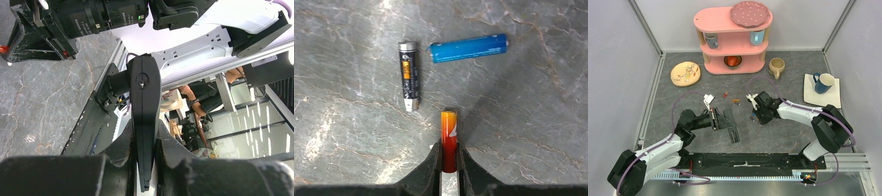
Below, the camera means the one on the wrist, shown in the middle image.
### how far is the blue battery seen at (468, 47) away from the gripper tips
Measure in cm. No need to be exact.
7 cm

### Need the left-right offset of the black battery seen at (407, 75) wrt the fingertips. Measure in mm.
24 mm left

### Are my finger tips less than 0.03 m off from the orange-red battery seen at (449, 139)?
Yes

